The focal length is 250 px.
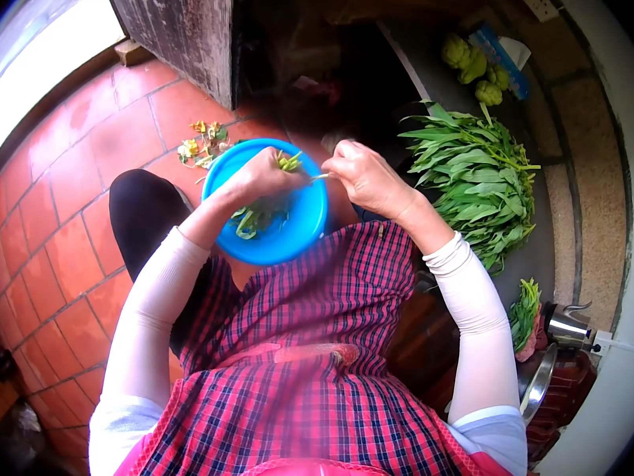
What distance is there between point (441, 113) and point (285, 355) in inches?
17.43

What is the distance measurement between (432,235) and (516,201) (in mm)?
174

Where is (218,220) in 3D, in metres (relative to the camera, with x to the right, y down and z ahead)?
(-0.120, -0.022, 0.282)

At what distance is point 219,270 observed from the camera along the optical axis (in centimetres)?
39.2

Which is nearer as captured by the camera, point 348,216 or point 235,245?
point 235,245

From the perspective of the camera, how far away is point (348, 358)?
297 millimetres

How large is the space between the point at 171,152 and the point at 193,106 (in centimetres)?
17.8

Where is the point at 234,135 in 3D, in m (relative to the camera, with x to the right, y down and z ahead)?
(-0.267, -0.333, 0.710)

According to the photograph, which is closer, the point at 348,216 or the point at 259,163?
the point at 259,163

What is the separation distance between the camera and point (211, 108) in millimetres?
674

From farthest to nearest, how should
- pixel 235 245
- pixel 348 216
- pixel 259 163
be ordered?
1. pixel 348 216
2. pixel 235 245
3. pixel 259 163

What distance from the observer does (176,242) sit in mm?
255

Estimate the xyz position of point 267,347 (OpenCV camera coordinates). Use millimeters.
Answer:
(-73, 162, 333)

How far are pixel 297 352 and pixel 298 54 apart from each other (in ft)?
2.462

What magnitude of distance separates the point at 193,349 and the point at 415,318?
0.957m

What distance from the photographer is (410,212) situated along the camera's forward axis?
0.904ft

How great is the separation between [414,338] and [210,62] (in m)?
1.210

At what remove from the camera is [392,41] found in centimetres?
31.5

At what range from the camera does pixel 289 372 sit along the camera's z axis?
0.226m

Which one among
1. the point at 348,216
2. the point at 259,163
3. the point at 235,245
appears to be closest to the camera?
the point at 259,163

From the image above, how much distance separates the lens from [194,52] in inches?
16.16

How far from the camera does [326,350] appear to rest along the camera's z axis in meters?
0.328
